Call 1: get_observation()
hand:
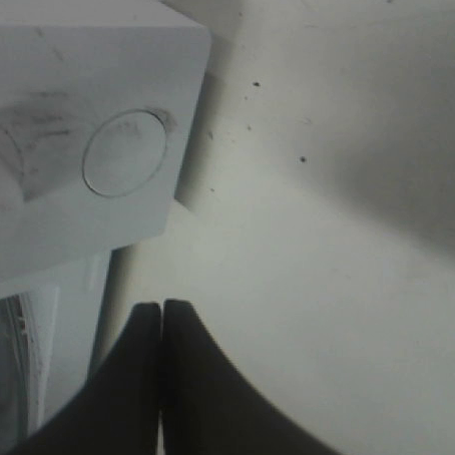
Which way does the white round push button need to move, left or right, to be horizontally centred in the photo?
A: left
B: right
B
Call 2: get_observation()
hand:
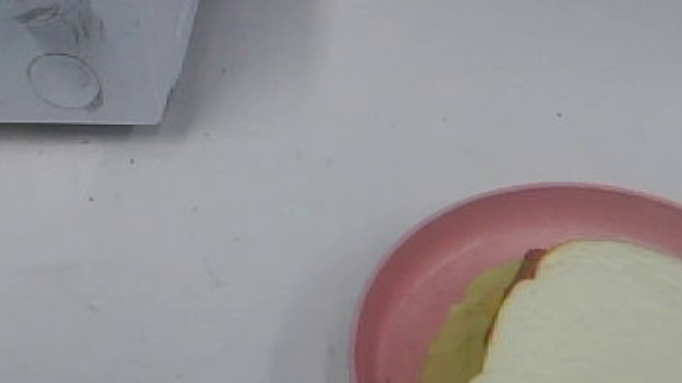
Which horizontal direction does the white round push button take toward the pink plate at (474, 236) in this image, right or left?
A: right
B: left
A
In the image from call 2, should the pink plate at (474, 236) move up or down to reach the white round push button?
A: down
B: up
B
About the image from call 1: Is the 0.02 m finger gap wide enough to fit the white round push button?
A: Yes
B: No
B
